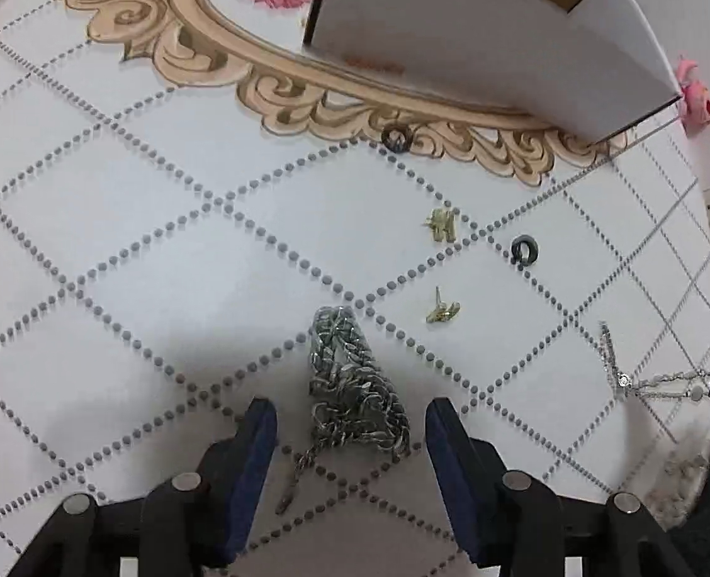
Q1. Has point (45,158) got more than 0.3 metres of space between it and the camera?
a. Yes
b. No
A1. b

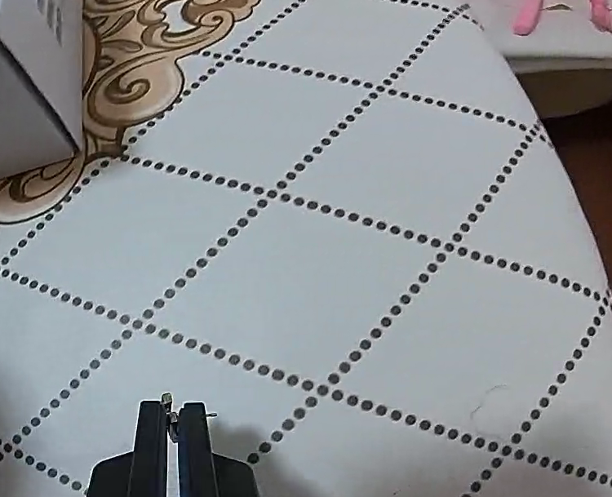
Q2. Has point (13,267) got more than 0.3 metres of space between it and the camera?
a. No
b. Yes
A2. a

